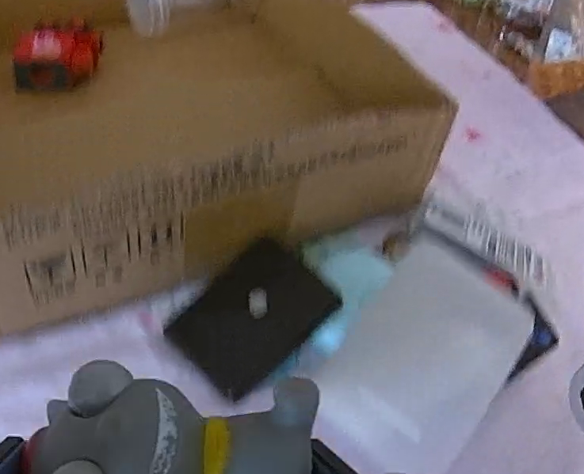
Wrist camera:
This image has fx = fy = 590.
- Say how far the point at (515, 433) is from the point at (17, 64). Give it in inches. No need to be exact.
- 14 in
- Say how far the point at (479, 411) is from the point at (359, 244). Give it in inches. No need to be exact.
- 5 in
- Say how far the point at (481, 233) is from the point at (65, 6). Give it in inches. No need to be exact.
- 12 in
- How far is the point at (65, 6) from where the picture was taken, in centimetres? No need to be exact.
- 38 cm
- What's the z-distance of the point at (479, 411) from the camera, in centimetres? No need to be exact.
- 22 cm
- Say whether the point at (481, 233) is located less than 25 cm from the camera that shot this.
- No
